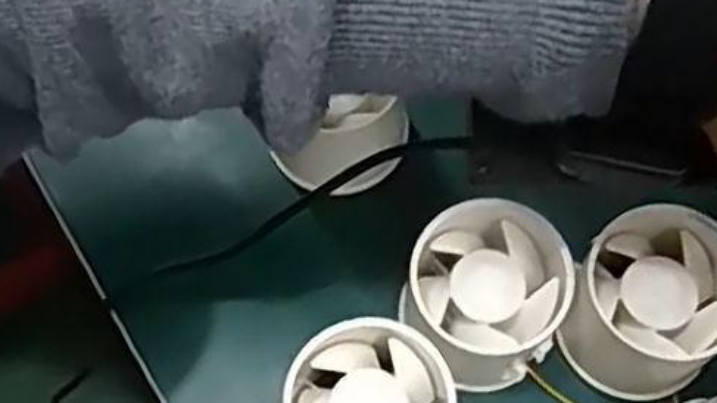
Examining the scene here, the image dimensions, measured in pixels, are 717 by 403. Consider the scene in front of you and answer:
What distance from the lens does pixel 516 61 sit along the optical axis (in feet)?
0.72

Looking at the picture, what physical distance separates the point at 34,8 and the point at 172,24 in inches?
1.18

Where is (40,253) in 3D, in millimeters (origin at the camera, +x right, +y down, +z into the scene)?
(-325, 53, 963)

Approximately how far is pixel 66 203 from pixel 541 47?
23.2 cm

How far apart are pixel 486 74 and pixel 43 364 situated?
960 mm

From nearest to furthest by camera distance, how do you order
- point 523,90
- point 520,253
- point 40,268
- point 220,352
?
point 523,90
point 520,253
point 220,352
point 40,268

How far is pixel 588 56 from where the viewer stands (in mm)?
209

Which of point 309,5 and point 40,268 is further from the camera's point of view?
point 40,268

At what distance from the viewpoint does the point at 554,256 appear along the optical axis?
0.989 ft

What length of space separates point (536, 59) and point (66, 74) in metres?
0.11

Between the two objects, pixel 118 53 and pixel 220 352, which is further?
pixel 220 352

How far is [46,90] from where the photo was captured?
0.22 m

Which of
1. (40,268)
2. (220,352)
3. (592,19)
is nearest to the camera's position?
(592,19)

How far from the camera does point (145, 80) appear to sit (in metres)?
0.22

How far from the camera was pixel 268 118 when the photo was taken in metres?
0.23

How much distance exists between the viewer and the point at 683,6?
8.61 inches

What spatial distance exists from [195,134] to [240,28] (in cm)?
17.4

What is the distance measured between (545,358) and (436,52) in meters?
0.15

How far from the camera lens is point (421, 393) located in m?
0.30

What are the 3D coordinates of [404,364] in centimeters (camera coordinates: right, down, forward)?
(1.5, 5.2, 29.9)

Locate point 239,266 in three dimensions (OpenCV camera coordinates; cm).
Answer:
(-5.1, 2.8, 40.2)

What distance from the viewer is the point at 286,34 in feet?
0.68

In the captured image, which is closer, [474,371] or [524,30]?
[524,30]
